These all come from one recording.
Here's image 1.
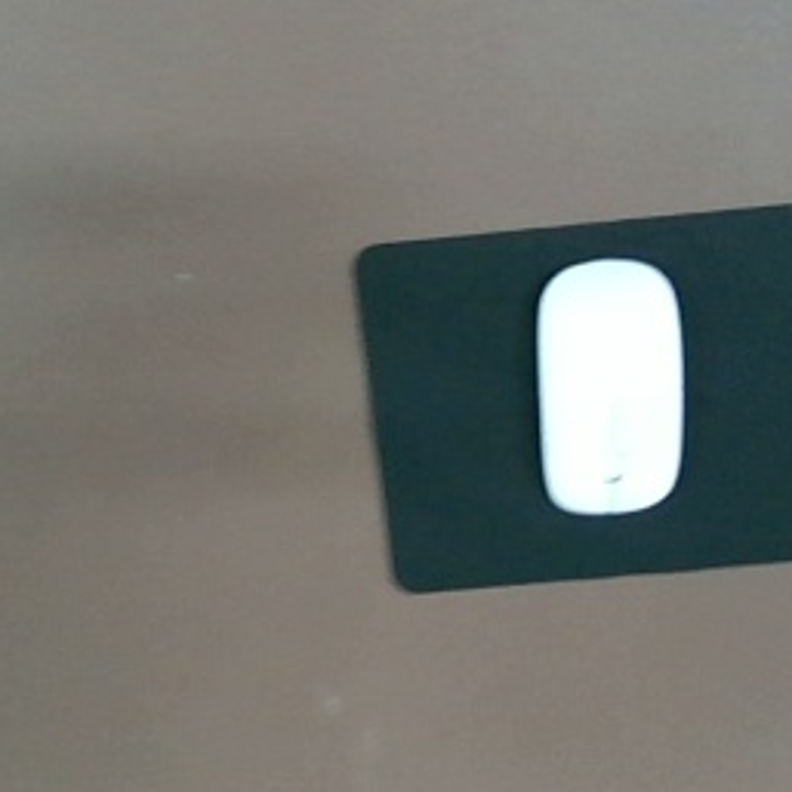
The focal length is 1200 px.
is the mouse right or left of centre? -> Right.
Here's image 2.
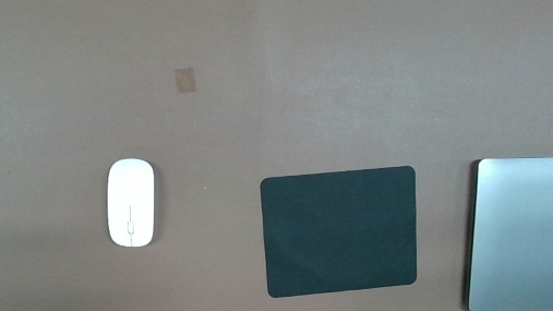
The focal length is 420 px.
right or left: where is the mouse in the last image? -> Left.
